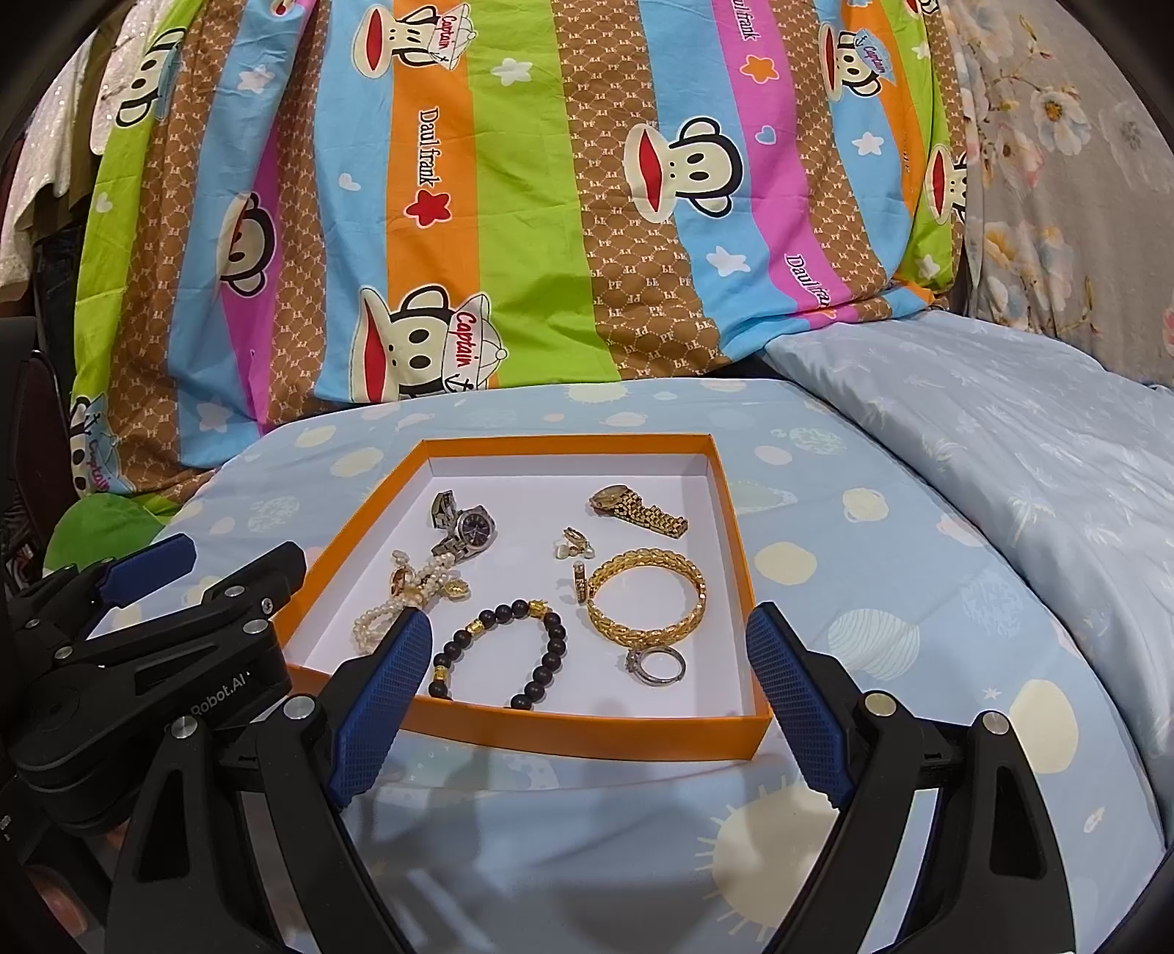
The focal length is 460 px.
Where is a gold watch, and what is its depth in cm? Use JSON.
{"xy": [621, 501], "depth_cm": 27.0}
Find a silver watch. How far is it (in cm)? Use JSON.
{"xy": [470, 528], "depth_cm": 25.4}
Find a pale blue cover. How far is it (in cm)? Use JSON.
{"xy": [511, 853], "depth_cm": 11.4}
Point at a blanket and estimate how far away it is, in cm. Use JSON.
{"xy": [483, 194], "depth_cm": 54.2}
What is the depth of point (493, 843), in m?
0.117
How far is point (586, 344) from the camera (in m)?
0.569
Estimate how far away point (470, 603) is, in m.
0.218
